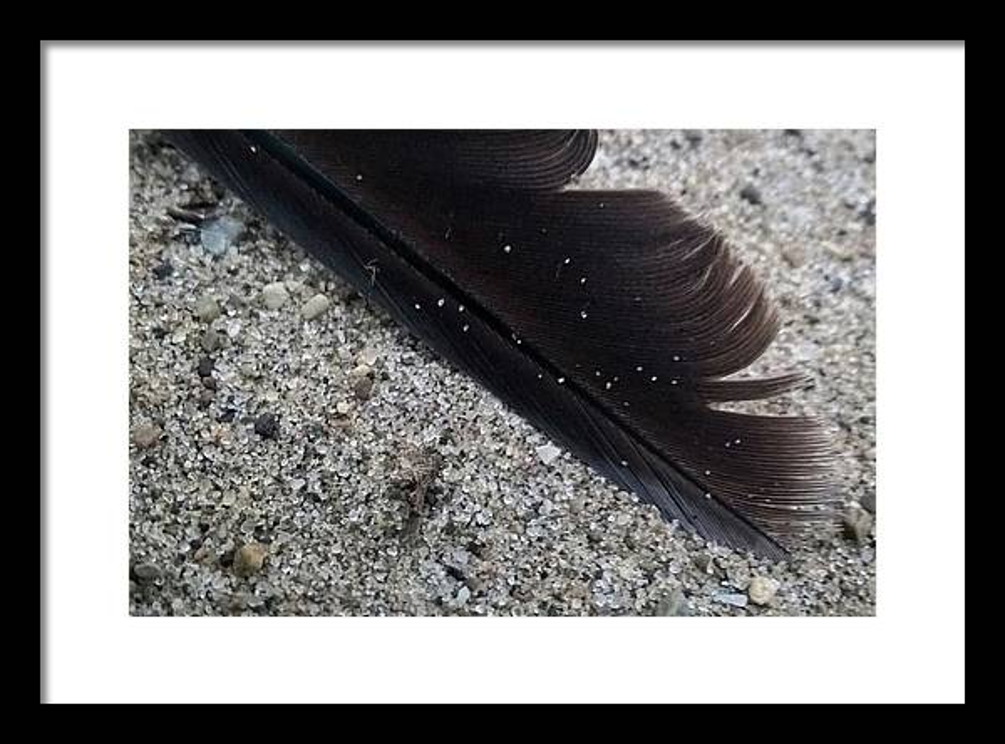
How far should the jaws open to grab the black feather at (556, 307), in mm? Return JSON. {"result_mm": 21}
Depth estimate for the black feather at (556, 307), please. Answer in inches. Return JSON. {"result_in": 3.5}
